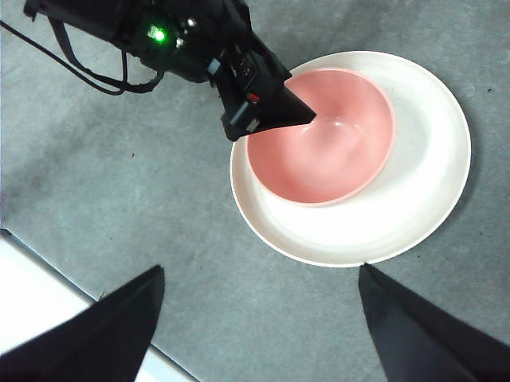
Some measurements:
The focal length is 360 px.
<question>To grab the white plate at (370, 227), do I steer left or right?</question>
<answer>Right.</answer>
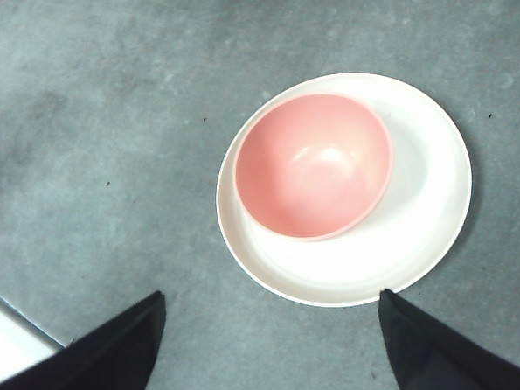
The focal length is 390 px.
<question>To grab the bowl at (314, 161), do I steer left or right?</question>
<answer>Right.</answer>
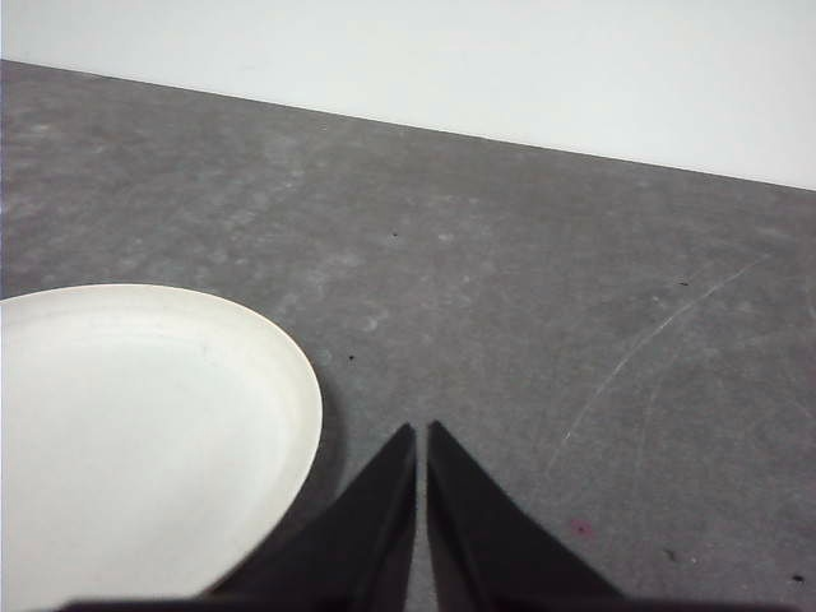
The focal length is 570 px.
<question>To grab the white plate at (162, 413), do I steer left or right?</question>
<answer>Left.</answer>
